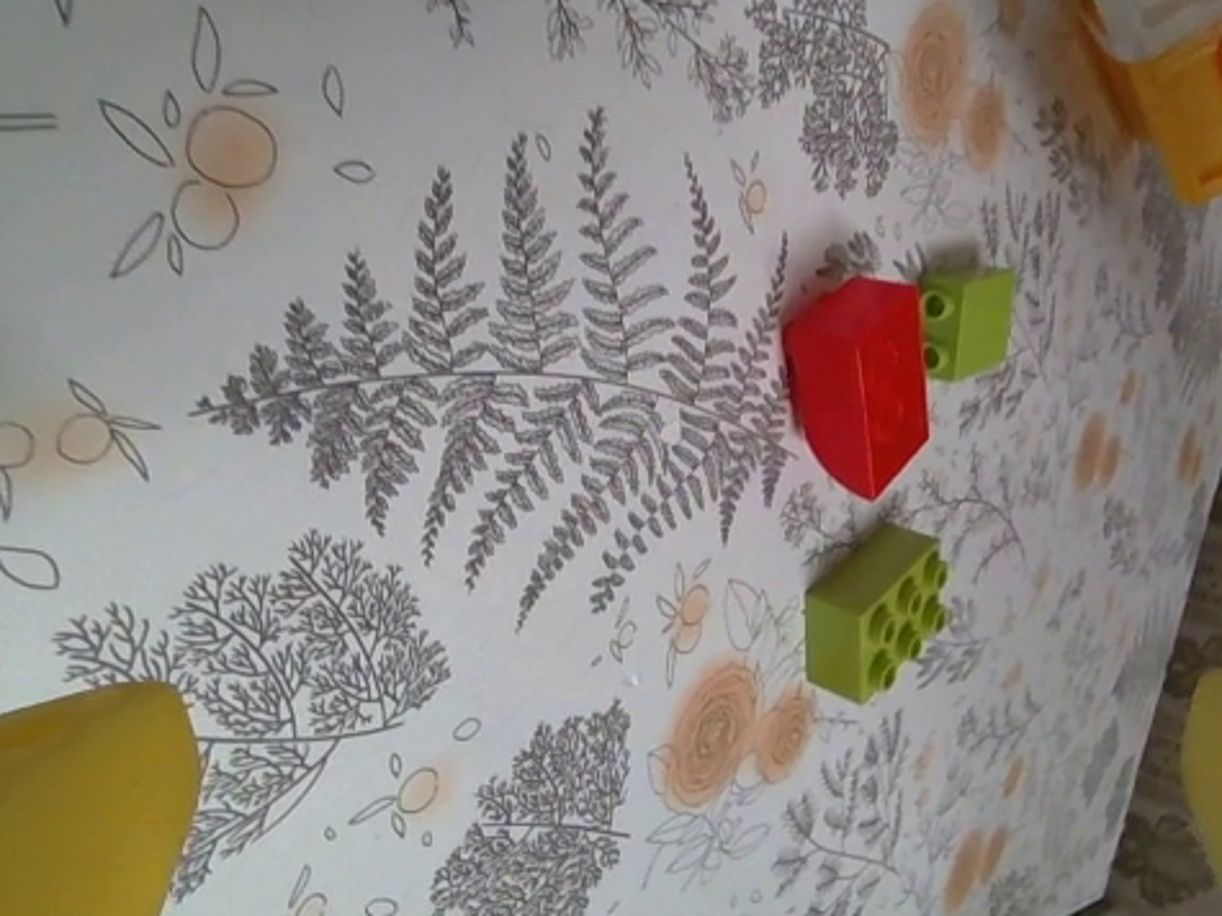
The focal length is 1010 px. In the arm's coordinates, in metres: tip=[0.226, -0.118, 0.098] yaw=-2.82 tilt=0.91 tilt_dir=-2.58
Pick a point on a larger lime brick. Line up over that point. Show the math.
Larger lime brick: at (878, 611)
Spot straight below the gripper: (226, 498)
Offset right in the image ~ 0.168 m
Offset up in the image ~ -0.087 m
Image right, in the arm's axes = (cos(yaw), sin(yaw)) = (cos(-2.82), sin(-2.82)) = (-0.949, -0.316)
Image up, in the arm's axes = (-sin(yaw), cos(yaw)) = (0.316, -0.949)
Move = offset right * image right + offset up * image up = 0.168 * (-0.949, -0.316) + (-0.087) * (0.316, -0.949) = (-0.187, 0.029) m
Target = tip + move = (0.226, -0.118) + (-0.187, 0.029) = (0.039, -0.089) m
Length of the move = sqrt((-0.187)**2 + 0.029**2) = 0.189 m
Lined up before the move (within 0.02 m)? 0.189 >= 0.02, so no
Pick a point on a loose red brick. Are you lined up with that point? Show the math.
Loose red brick: at (860, 379)
Spot straight below the gripper: (226, 498)
Offset right in the image ~ 0.142 m
Offset up in the image ~ -0.010 m, after correcting for the viewing angle (in raw pixels, the point is above the landing spot)
Image right, in the arm's axes = (cos(yaw), sin(yaw)) = (cos(-2.82), sin(-2.82)) = (-0.949, -0.316)
Image up, in the arm's axes = (-sin(yaw), cos(yaw)) = (0.316, -0.949)
Move = offset right * image right + offset up * image up = 0.142 * (-0.949, -0.316) + (-0.010) * (0.316, -0.949) = (-0.138, -0.035) m
Target = tip + move = (0.226, -0.118) + (-0.138, -0.035) = (0.088, -0.153) m
Length of the move = sqrt((-0.138)**2 + (-0.035)**2) = 0.142 m
Lined up (within 0.02 m)? 0.142 >= 0.02, so no
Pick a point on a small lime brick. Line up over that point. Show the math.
Small lime brick: at (966, 320)
Spot straight below the gripper: (226, 498)
Offset right in the image ~ 0.219 m
Offset up in the image ~ -0.012 m, after correcting for the viewing angle (in raw pixels, the point is above the landing spot)
Image right, in the arm's axes = (cos(yaw), sin(yaw)) = (cos(-2.82), sin(-2.82)) = (-0.949, -0.316)
Image up, in the arm's axes = (-sin(yaw), cos(yaw)) = (0.316, -0.949)
Move = offset right * image right + offset up * image up = 0.219 * (-0.949, -0.316) + (-0.012) * (0.316, -0.949) = (-0.212, -0.058) m
Target = tip + move = (0.226, -0.118) + (-0.212, -0.058) = (0.014, -0.176) m
Length of the move = sqrt((-0.212)**2 + (-0.058)**2) = 0.220 m
Lined up before the move (within 0.02 m)? 0.220 >= 0.02, so no
